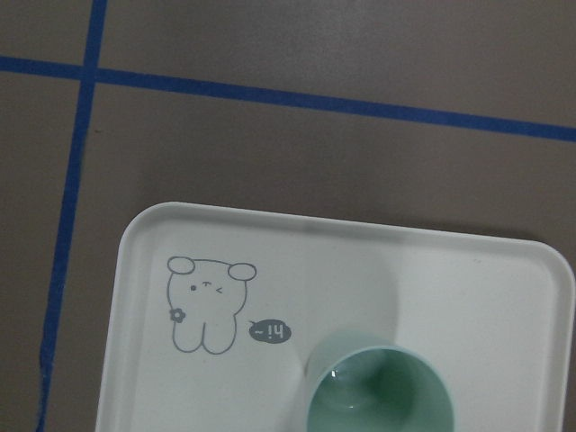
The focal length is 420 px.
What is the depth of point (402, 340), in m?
0.286
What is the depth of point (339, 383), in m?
0.280
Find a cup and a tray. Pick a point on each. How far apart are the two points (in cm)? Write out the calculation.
Cup: at (366, 384), depth ≈ 27.9 cm
Tray: at (482, 305), depth ≈ 28.9 cm
Difference across the image ≈ 9.7 cm
Depth difference = 28.9 - 27.9 = 1.0 cm
Total distance = √(difference across the image² + depth difference²) = √(9.7² + 1.0²) = 9.8 cm
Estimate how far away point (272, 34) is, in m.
0.290
